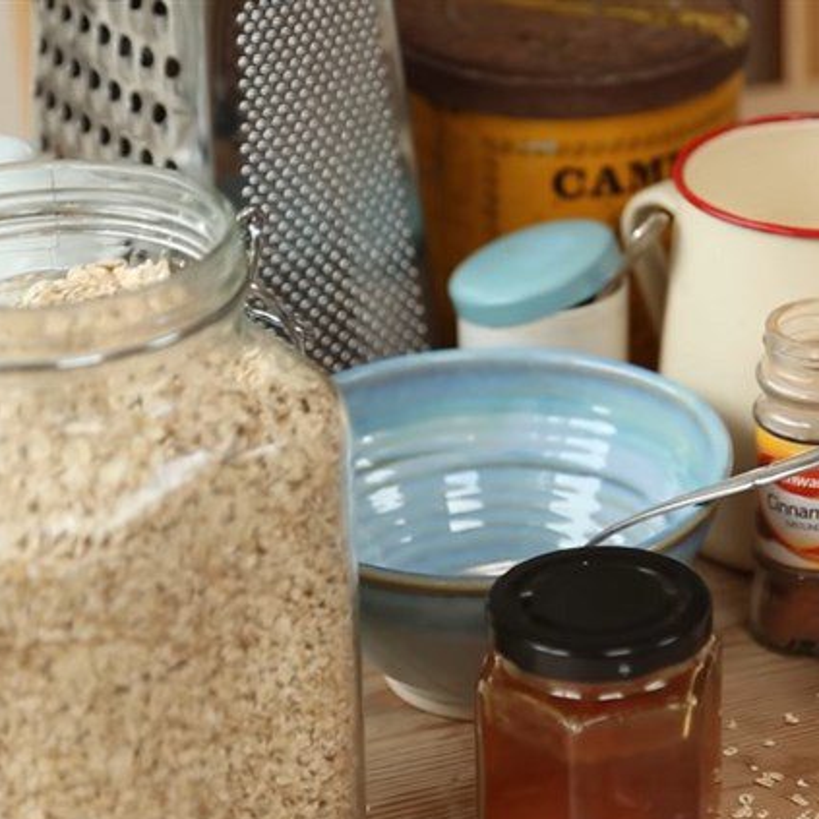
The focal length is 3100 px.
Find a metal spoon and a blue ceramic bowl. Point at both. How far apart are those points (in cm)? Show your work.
Metal spoon: pixel (746, 481), depth ≈ 86.0 cm
Blue ceramic bowl: pixel (502, 488), depth ≈ 94.8 cm
Offset in the image plane ≈ 7.3 cm
Depth offset = 94.8 - 86.0 = 8.8 cm
Total distance = sqrt(offset in the image plane^2 + depth offset^2) = sqrt(7.3^2 + 8.8^2) = 11.4 cm
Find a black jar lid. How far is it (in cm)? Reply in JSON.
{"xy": [599, 614], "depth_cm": 78.7}
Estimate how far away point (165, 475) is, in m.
0.738
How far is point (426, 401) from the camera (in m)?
0.948
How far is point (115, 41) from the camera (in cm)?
92.2
